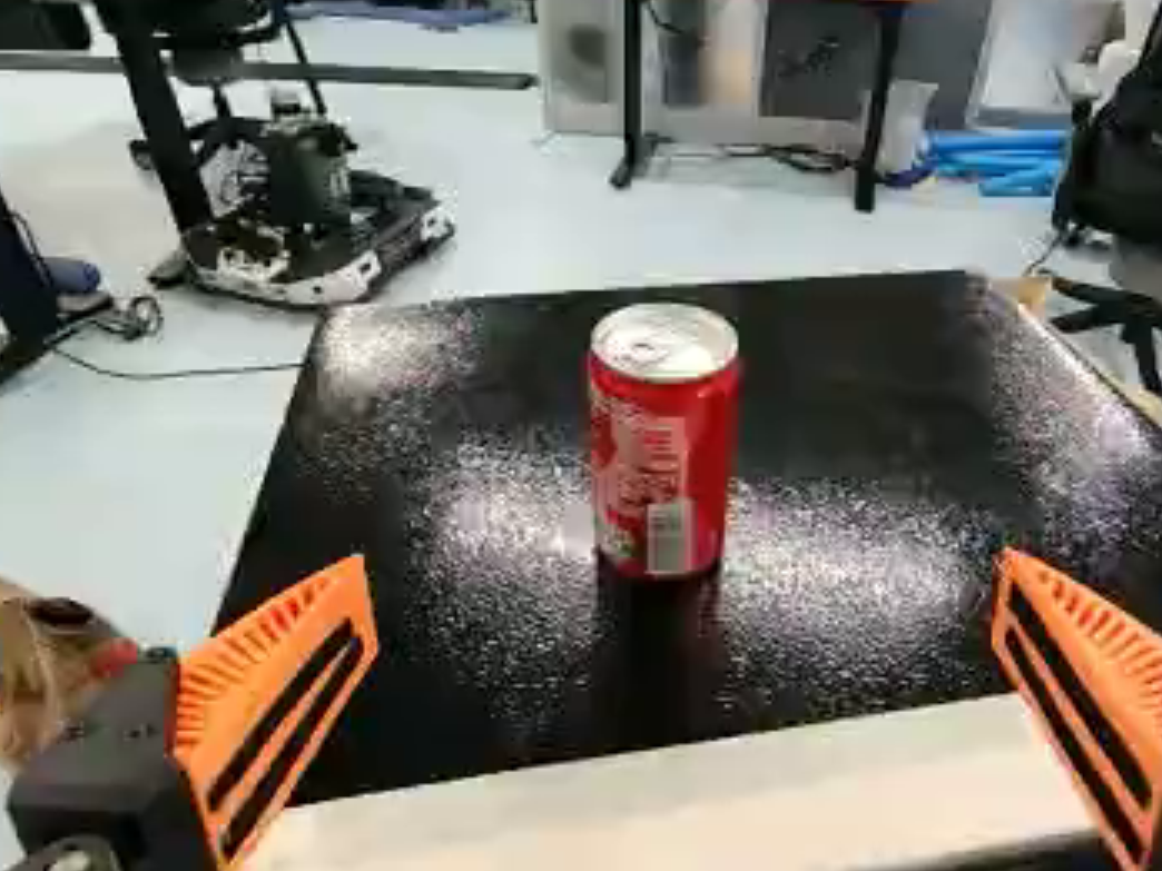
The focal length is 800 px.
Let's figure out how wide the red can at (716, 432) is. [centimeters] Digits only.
5.6

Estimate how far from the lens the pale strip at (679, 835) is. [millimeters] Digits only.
251

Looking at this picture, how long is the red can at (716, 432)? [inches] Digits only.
4.4

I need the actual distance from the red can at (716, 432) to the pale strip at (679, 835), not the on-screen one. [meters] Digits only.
0.135

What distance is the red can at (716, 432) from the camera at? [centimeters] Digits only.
29.9

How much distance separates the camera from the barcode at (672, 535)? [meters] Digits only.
0.320

